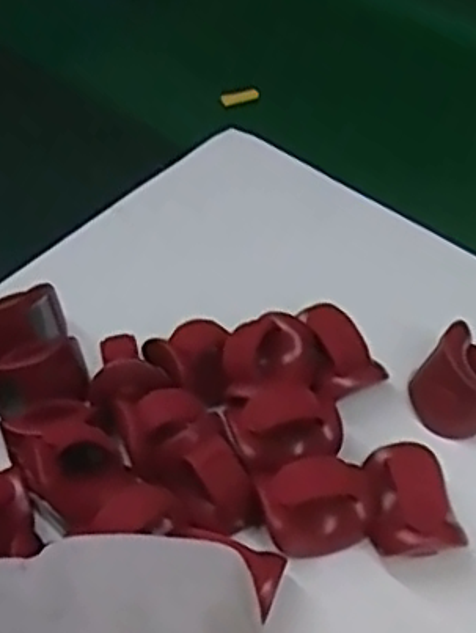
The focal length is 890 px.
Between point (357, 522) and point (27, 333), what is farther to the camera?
point (27, 333)

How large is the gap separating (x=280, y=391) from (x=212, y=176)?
0.172 meters

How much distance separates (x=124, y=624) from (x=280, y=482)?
89 millimetres

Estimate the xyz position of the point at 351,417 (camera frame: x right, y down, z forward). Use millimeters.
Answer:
(42, 38, 341)

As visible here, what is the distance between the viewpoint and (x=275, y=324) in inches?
13.61

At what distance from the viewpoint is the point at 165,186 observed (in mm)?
447

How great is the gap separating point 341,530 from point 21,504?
11.2 centimetres

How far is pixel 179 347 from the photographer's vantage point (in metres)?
0.342

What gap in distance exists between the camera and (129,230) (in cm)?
44.2

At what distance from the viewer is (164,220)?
454 millimetres

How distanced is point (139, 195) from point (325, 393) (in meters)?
0.158

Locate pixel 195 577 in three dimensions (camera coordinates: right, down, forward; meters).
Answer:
(-0.011, 0.068, 0.232)

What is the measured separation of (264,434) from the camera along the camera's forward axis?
0.317 meters

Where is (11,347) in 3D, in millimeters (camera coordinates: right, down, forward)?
(-94, 13, 364)

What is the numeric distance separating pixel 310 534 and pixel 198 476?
4.2 cm

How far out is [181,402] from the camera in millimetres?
323

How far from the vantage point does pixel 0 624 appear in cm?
22.7

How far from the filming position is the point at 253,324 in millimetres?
344

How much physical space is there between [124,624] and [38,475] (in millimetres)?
84
